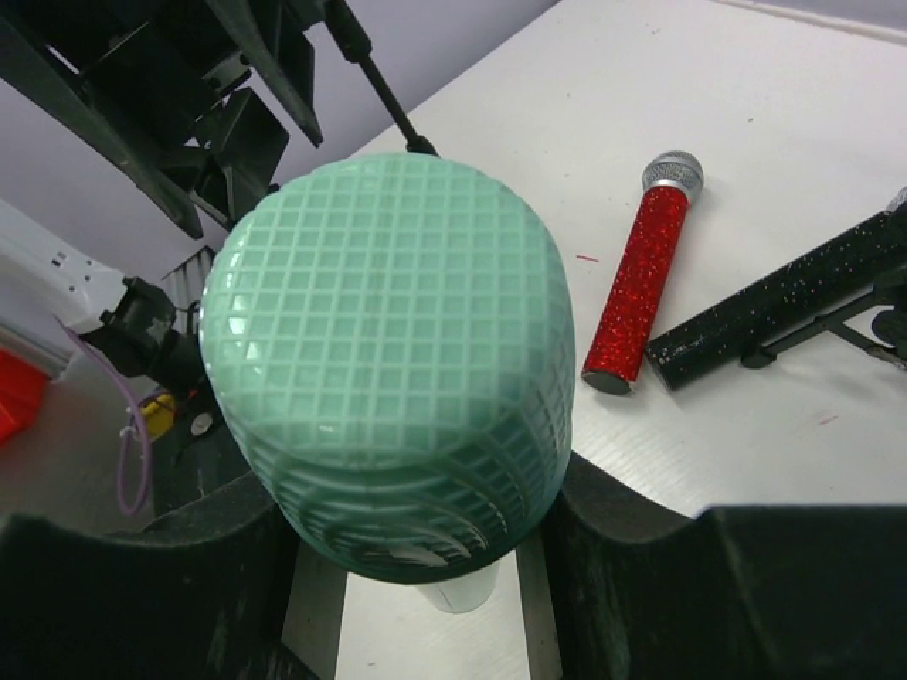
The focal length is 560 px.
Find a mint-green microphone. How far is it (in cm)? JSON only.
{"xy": [389, 347], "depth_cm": 6.2}
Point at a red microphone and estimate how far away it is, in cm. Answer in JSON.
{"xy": [672, 177], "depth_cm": 47.1}
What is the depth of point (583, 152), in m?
0.610
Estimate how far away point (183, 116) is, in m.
0.270
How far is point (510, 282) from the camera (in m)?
0.067
